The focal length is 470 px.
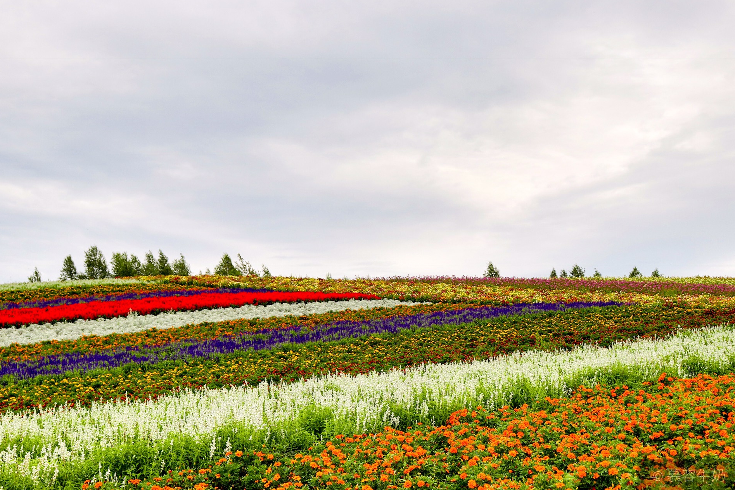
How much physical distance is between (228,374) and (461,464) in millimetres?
6320

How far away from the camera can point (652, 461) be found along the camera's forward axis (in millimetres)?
4684

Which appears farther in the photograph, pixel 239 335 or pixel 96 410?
pixel 239 335

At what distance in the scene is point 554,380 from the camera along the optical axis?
8.03 metres

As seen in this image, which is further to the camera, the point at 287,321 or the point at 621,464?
the point at 287,321

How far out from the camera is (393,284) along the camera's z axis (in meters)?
28.6

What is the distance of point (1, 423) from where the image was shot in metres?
6.86

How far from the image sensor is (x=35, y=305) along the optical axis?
21192 mm

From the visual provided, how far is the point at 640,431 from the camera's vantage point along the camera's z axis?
5.47 meters

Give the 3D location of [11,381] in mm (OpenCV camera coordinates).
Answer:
(-7749, 2975, 10161)

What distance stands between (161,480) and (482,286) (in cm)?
2524

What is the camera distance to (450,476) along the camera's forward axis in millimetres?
4849

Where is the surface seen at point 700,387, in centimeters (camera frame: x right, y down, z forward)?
(505, 217, 705)

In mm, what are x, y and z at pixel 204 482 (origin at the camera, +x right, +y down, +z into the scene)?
(-1635, 2385, 4666)

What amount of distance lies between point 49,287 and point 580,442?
28.8 m

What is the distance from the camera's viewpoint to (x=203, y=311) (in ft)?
63.0

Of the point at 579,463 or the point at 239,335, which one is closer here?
the point at 579,463

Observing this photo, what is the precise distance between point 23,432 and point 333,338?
796 cm

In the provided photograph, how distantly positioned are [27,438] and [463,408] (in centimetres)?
585

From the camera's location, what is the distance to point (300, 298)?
21744mm

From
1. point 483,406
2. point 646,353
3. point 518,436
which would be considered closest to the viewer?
point 518,436

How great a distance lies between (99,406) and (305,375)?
3723 millimetres

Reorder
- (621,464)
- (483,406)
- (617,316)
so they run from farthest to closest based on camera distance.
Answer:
1. (617,316)
2. (483,406)
3. (621,464)
